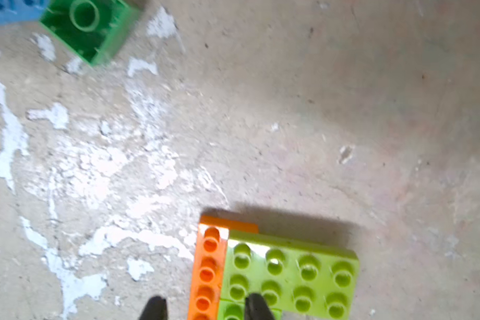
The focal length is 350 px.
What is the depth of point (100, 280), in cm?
20.6
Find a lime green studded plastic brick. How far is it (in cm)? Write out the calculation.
Pixel: (304, 276)
Opposite edges: (225, 263), (354, 287)
Apparent size = sqrt((354 - 225)**2 + (287 - 263)**2) = 131 px
Real size ~ 6.2 cm
Distance = focal length * real size / apparent size = 350 * 6.2 / 131 = 16.6 cm
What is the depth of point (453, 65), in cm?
16.7
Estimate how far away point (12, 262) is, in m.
0.211
